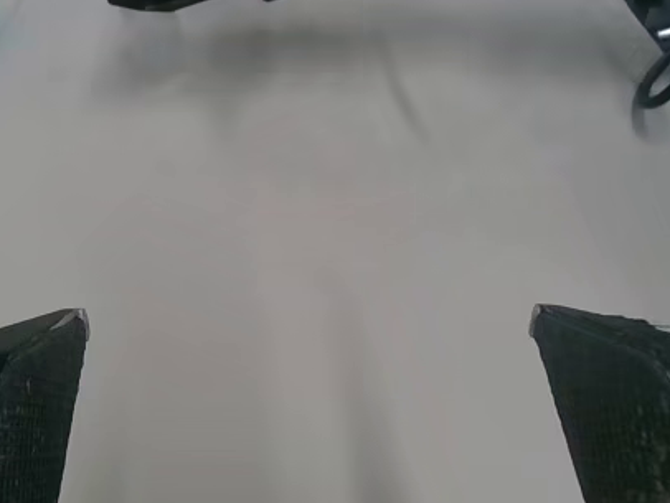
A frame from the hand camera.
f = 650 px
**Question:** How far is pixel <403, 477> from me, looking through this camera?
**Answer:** 193 mm

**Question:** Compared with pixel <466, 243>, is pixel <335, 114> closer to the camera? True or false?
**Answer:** false

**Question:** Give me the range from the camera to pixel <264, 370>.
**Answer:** 219 mm

